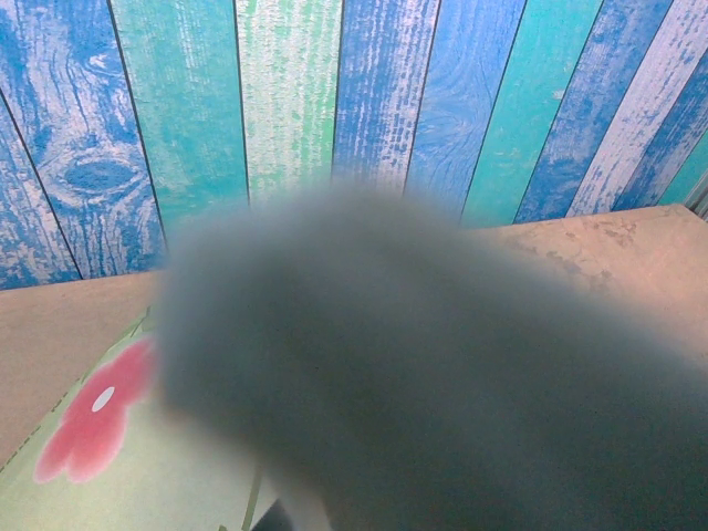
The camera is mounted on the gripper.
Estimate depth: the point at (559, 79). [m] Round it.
0.50 metres
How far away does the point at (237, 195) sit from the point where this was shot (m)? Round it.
0.48 metres
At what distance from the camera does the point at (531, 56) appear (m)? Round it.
0.47 metres
